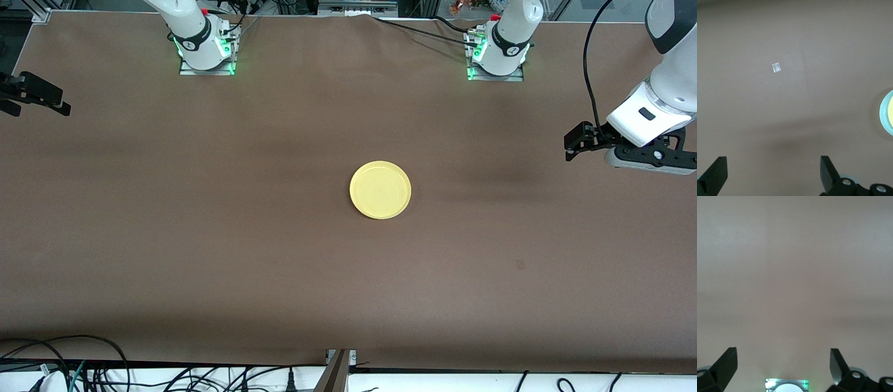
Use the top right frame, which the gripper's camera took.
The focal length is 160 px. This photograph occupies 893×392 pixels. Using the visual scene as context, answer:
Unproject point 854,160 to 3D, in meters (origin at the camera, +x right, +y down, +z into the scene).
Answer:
(0.205, 0.216, 0.555)

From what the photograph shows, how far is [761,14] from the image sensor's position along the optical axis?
20.76 inches

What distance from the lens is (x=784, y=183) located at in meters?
0.56

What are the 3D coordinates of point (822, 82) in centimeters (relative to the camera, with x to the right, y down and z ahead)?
(9.0, -5.1, 54.0)

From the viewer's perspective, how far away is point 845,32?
1.747ft

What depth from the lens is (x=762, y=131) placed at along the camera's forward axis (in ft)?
1.80

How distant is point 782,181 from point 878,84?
47.1cm

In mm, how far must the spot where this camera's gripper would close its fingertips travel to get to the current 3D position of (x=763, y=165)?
440

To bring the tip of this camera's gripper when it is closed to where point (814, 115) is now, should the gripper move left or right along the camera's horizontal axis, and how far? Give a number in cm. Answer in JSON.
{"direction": "right", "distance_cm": 8.7}

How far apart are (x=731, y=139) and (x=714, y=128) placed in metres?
0.07

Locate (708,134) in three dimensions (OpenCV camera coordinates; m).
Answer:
(-0.312, 0.131, 0.547)

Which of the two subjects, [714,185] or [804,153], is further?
[804,153]

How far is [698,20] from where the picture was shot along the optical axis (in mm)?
527

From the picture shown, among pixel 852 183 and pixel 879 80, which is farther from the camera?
pixel 879 80

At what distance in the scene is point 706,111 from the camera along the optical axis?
54.3 centimetres

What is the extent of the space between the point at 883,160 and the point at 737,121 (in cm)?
52.1

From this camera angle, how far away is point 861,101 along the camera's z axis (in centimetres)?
54.5

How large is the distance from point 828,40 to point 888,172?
0.49m

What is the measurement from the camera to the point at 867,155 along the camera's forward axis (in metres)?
0.56

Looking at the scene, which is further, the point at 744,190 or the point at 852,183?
the point at 744,190

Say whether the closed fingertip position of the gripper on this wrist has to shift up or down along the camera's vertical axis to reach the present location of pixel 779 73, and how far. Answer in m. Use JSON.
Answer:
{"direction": "up", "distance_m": 0.147}

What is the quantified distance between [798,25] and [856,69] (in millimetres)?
240

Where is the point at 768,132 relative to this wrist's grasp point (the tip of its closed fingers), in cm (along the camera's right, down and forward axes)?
(-7.0, 5.8, 38.5)

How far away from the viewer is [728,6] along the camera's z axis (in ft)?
1.72
